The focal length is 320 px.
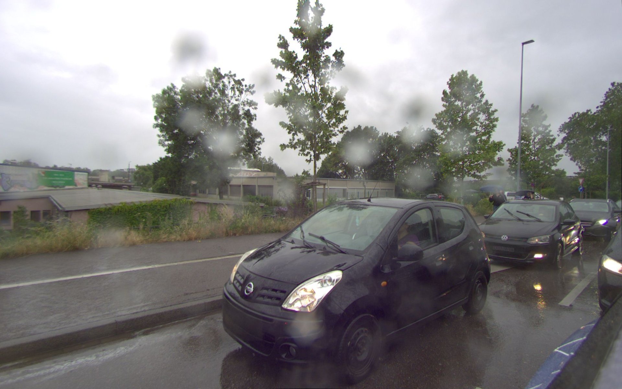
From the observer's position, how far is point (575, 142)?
4854 centimetres

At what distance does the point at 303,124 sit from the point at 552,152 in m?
24.9

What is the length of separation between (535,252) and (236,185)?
52.6m

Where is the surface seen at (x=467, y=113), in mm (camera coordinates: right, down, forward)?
(10695, -4945, 21365)

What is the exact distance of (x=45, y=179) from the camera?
44529 millimetres

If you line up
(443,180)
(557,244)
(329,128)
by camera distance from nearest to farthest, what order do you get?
(557,244) → (329,128) → (443,180)

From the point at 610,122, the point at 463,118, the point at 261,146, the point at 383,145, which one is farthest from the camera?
the point at 383,145

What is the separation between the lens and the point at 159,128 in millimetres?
30732

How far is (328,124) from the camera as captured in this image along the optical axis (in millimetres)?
12401

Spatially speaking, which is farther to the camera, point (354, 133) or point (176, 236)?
point (354, 133)

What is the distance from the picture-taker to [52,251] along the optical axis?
20.6 ft

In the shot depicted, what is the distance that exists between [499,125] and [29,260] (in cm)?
2233

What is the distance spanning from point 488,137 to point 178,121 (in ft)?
83.8

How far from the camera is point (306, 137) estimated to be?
1252 centimetres

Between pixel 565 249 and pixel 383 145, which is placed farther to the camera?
pixel 383 145

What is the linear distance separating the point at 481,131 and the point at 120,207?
21.5 m

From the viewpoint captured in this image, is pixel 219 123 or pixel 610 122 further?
pixel 610 122

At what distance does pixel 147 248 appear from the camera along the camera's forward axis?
6.70 meters

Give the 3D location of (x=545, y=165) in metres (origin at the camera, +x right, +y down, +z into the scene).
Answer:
(19.84, -2.01, 26.73)

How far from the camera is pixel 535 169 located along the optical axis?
27.5 m

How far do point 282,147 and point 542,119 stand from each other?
25.8 metres

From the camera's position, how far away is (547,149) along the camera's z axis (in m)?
26.8

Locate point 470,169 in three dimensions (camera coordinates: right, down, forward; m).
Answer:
(10.75, -1.33, 21.06)
